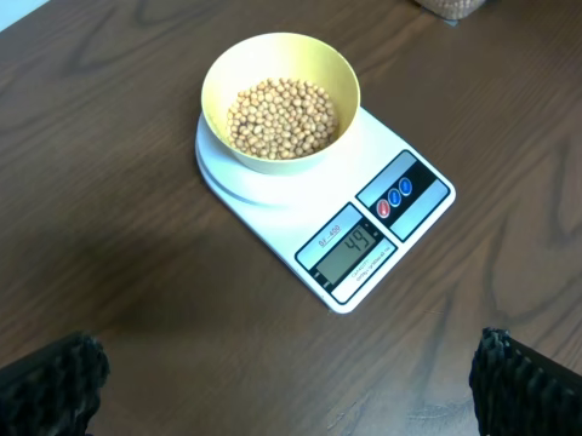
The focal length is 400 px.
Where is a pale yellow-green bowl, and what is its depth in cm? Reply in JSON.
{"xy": [273, 55], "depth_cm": 32.6}
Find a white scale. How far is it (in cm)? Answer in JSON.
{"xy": [341, 217], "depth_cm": 32.3}
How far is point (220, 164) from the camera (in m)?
0.319
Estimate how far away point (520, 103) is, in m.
0.391
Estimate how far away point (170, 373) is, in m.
0.297
